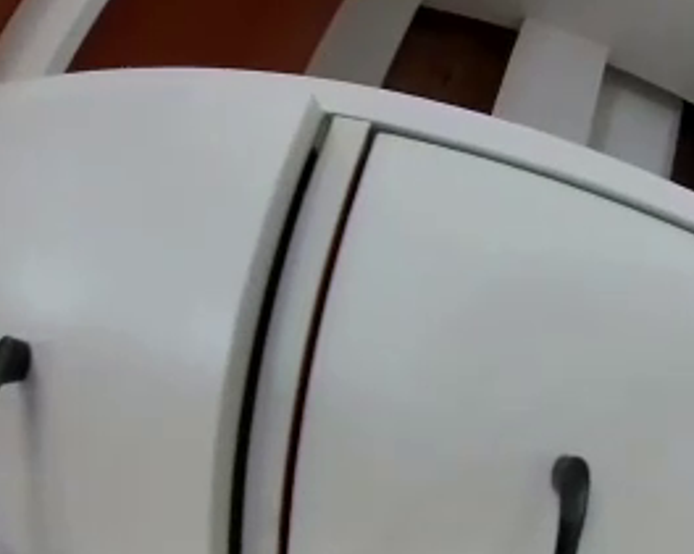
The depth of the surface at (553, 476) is 4.0in.
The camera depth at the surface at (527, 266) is 4.8in.
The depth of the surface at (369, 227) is 5.3in.
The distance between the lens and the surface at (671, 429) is 3.8in.
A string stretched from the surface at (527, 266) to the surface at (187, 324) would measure 4.2in.
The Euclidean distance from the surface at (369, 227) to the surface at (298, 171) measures 1.2in.
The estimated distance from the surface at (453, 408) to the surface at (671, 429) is 3.2in.
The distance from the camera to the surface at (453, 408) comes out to 4.6in.
